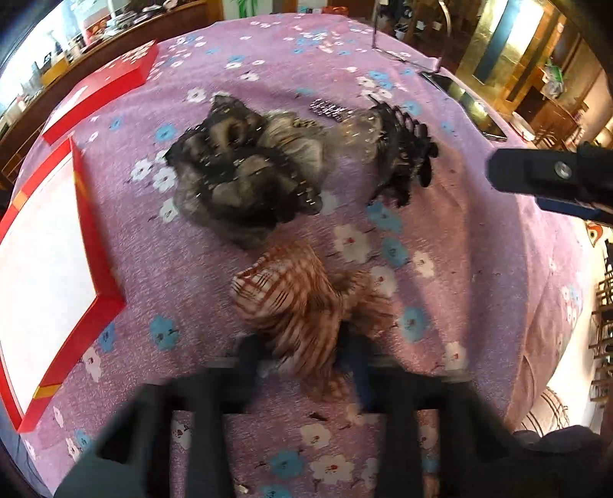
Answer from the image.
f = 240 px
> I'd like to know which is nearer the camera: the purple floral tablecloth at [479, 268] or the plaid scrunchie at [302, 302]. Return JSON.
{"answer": "plaid scrunchie"}
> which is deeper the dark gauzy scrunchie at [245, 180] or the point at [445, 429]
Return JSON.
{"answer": "dark gauzy scrunchie at [245, 180]"}
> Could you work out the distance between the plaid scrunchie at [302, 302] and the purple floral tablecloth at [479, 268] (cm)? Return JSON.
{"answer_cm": 14.4}
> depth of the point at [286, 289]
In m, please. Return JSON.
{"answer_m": 0.099}
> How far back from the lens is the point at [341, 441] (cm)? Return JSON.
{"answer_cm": 10.3}
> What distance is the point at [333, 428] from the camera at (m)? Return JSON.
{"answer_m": 0.106}
